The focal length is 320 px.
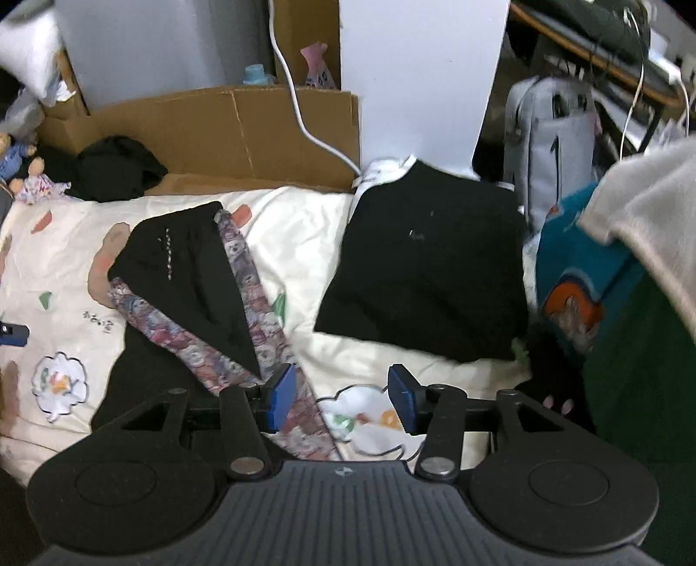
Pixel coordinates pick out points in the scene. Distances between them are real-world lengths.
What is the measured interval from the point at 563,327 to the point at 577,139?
1.384ft

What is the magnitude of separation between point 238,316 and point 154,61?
0.609 meters

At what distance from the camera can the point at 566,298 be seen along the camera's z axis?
313 mm

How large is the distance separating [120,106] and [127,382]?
642 mm

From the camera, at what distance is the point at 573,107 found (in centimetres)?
42.9

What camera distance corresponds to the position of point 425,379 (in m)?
0.393

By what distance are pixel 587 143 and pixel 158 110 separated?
3.105 feet

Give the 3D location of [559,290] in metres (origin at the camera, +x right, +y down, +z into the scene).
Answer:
(0.260, -0.006, 0.331)

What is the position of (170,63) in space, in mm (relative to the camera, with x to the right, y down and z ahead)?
(-377, -498, 483)

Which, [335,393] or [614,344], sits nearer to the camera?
[614,344]

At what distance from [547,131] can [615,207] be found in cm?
28.0

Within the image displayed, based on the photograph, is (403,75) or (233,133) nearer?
(403,75)

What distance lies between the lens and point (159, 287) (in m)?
0.426

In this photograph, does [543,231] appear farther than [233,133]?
No

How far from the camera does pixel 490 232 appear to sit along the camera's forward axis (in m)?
0.420

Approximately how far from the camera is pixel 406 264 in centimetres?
40.8

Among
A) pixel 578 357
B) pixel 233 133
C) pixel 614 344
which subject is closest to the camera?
pixel 614 344

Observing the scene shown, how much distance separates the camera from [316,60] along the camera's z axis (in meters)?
0.537

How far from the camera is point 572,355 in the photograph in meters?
0.345

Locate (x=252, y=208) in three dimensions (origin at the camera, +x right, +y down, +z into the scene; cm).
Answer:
(-17.0, -15.9, 56.2)

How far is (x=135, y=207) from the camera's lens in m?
0.596

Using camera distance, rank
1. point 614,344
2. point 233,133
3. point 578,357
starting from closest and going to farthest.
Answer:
point 614,344, point 578,357, point 233,133

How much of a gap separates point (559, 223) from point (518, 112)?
21.2 cm
